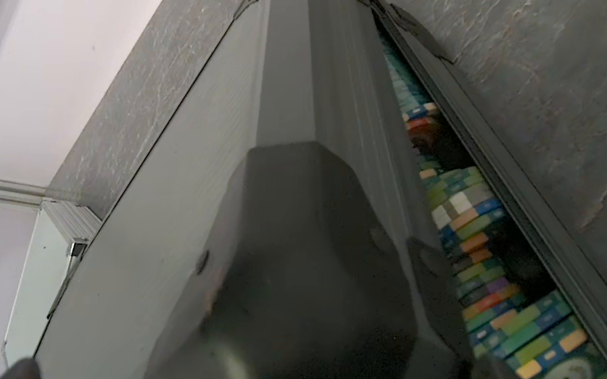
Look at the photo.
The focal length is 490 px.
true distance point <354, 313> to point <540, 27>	7.8 inches
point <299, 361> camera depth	3.4 inches
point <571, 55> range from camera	8.8 inches
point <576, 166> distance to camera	8.6 inches
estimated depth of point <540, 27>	9.3 inches
